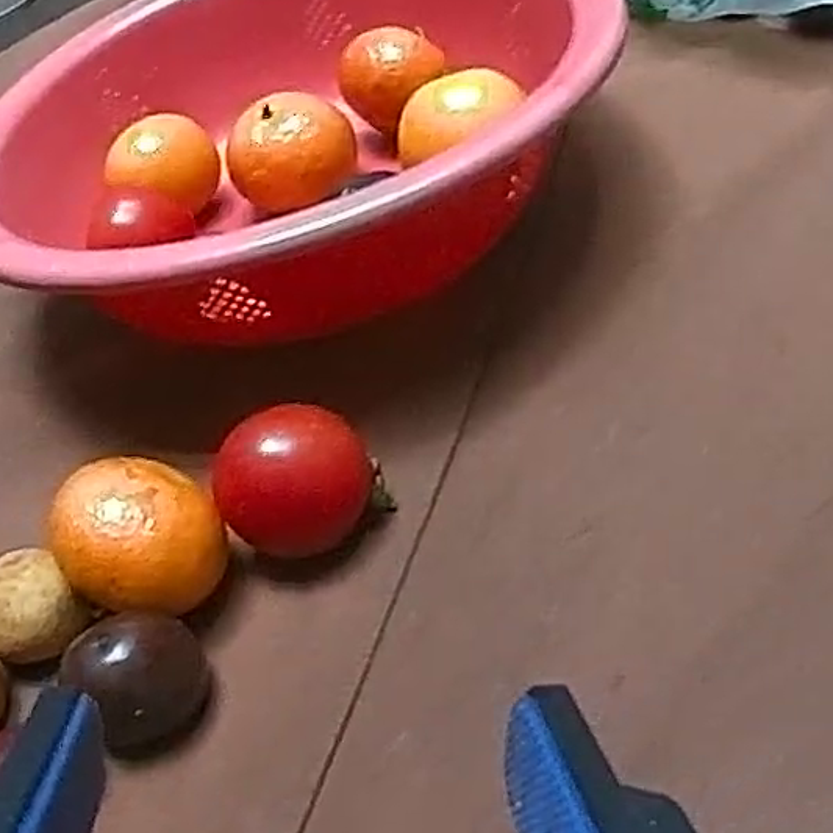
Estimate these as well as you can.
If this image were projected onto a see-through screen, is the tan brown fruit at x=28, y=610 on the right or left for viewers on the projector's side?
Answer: left
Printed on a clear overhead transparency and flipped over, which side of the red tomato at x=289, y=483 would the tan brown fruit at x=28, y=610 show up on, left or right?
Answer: right
